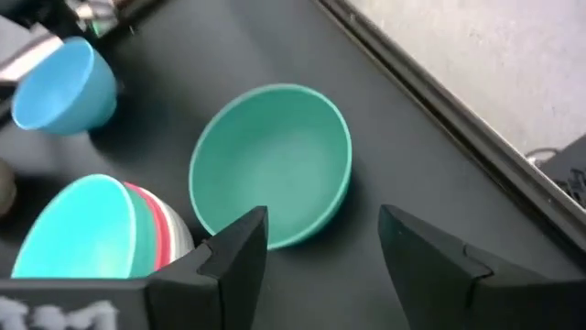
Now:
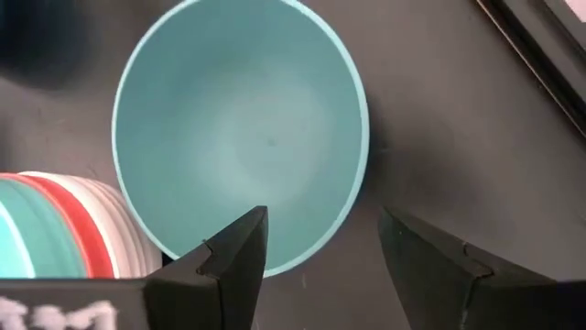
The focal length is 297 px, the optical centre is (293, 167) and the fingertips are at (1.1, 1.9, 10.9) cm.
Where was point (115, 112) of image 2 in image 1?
[192, 166]
